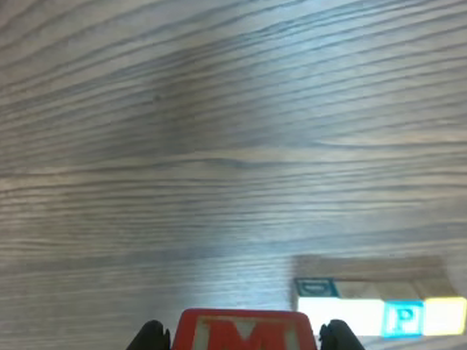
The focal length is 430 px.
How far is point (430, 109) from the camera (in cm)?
29.3
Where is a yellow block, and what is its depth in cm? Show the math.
Location: (445, 309)
Edge pixels: (424, 316), (466, 316)
Span in the image = 466 - 424 = 42 px
Physical span ≈ 3.1 cm
Depth = focal length × physical span / span in the image = 430 × 3.1 / 42 = 31.7 cm
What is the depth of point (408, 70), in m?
0.29
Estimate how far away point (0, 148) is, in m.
0.30
